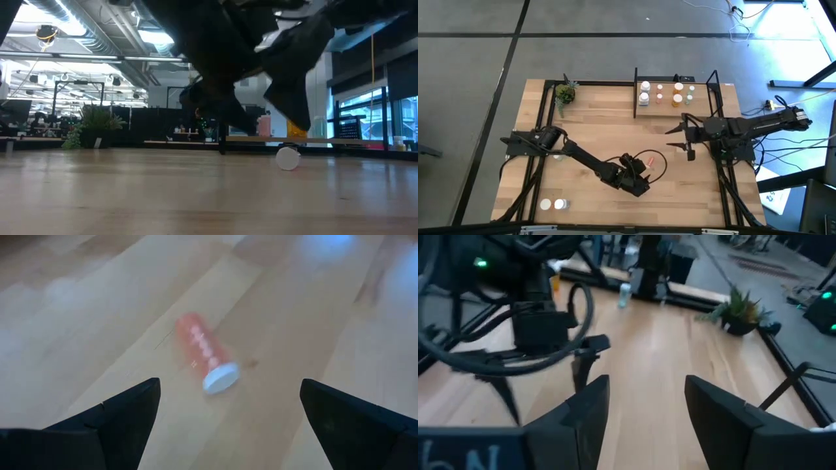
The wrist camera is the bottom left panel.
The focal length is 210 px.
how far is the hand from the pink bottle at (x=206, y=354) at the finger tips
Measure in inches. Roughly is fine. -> 3 in
